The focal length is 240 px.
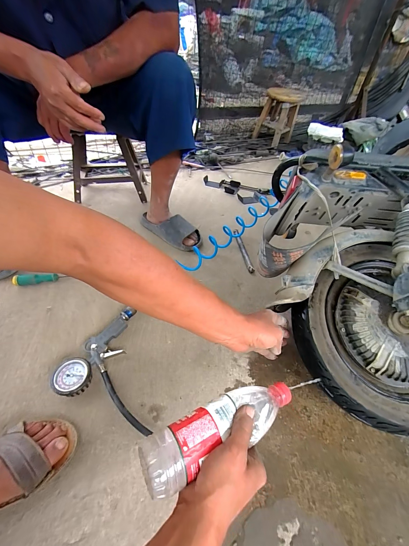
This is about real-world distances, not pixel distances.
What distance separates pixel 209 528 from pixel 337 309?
380 mm

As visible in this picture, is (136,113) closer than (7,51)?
No

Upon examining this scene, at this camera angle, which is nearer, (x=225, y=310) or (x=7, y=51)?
(x=225, y=310)

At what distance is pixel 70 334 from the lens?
575 mm

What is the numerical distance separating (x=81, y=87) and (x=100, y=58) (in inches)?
6.01

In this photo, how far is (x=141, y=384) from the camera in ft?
1.665

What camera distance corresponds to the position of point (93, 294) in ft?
2.131

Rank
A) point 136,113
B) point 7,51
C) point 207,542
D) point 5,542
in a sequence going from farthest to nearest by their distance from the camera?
point 136,113 > point 7,51 > point 5,542 > point 207,542

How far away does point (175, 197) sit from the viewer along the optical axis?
3.405 ft

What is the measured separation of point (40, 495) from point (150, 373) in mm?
242

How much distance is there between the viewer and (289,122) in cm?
143.7

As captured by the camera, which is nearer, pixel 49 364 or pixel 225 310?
pixel 225 310

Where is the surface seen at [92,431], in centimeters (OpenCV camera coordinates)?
(-20.8, 29.4, 44.6)

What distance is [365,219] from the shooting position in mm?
580

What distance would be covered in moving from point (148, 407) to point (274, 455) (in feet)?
0.817

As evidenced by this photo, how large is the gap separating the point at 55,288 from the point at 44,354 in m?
0.202

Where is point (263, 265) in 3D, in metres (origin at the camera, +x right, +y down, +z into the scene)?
(0.128, -0.016, 0.519)

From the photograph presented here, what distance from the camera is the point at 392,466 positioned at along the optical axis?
43.3 centimetres

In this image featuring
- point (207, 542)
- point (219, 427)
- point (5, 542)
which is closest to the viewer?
point (207, 542)

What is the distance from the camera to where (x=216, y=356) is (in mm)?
561

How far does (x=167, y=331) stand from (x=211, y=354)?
4.82 inches

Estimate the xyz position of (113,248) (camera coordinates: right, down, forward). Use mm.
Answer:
(-93, -25, 247)

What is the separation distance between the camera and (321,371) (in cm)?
41.5
